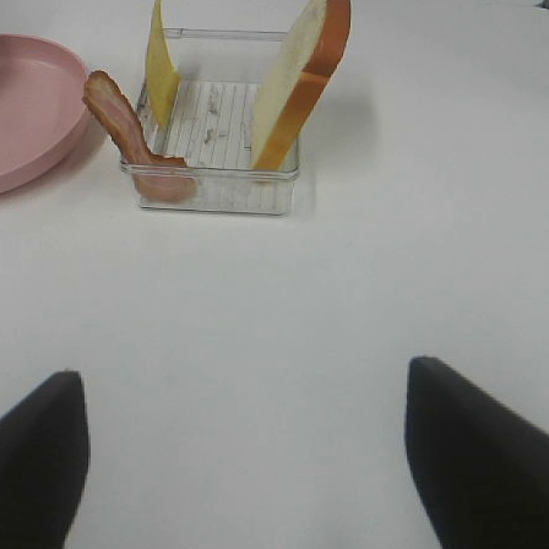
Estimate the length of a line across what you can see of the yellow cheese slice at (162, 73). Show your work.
Real span ≈ 9.0 cm
Opposite edges: (162, 23), (162, 128)
Span in the image = 128 − 23 = 105 px
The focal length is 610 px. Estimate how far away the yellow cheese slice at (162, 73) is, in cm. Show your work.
Distance from the camera = focal length × real span / span in the image = 610 × 9.0 / 105 = 52.3 cm
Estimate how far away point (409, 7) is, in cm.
67.1
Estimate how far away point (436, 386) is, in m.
0.104
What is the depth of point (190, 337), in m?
0.409
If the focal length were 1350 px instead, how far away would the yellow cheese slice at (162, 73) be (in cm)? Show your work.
Distance from the camera = focal length × real span / span in the image = 1350 × 9.0 / 105 = 115.7 cm
